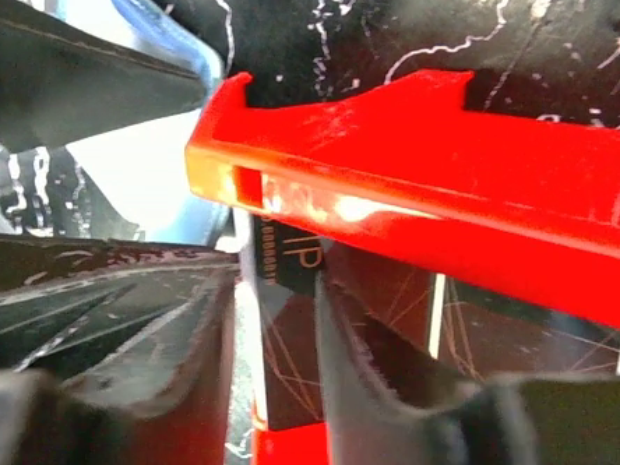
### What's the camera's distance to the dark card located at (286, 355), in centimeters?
The depth is 16.0 centimeters.

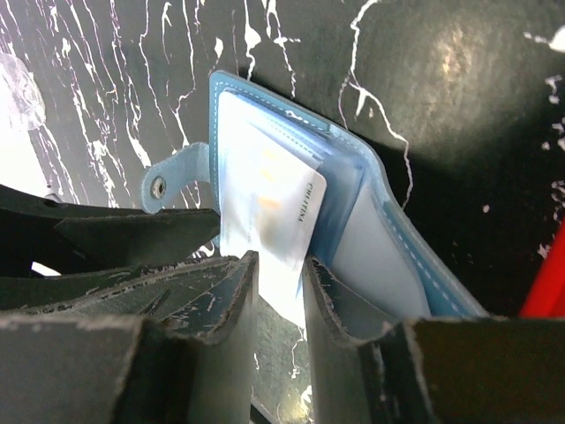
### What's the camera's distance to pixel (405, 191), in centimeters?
The depth is 11.2 centimeters.

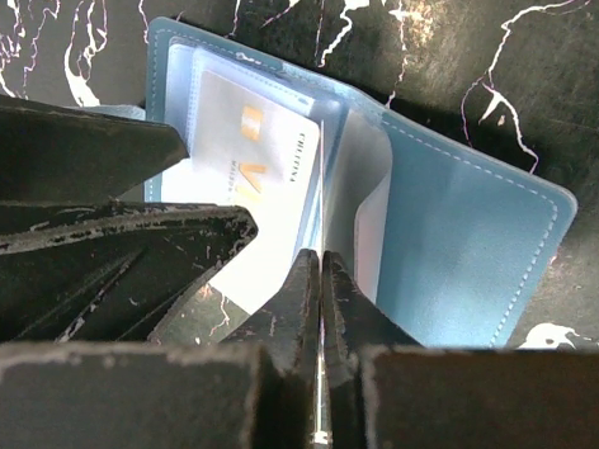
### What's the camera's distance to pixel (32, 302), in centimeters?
The depth is 12.1 centimeters.

